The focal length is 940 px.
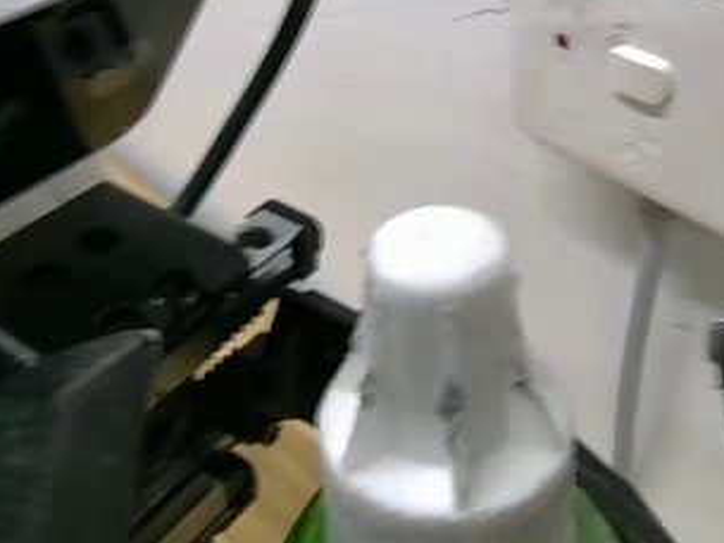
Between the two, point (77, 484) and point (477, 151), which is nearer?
point (77, 484)

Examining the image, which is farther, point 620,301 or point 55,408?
point 620,301

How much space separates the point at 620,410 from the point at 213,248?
217 millimetres

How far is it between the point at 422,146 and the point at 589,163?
113mm

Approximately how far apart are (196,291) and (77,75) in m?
0.046

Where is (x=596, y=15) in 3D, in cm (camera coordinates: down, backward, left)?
(-6.0, -21.8, -5.5)

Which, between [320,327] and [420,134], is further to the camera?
[420,134]

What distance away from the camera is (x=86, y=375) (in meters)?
0.088

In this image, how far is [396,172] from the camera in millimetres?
367

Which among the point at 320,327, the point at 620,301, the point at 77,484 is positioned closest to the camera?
the point at 77,484

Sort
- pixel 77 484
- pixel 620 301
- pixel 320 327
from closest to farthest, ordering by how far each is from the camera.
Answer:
pixel 77 484, pixel 320 327, pixel 620 301

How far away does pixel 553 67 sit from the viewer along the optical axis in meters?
0.237

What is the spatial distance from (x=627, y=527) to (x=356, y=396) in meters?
0.076

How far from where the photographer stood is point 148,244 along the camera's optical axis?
15.2 cm

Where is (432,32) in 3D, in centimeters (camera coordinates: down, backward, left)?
(-8.1, -31.6, -2.4)

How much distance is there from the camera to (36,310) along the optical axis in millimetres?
135

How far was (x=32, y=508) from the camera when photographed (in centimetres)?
6.9

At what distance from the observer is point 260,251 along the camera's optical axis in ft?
0.544

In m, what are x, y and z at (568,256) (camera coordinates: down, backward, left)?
(-0.005, -0.313, -0.069)

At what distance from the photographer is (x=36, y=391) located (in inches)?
3.32

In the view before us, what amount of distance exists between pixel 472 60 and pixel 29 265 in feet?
0.655

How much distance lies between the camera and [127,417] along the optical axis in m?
0.093
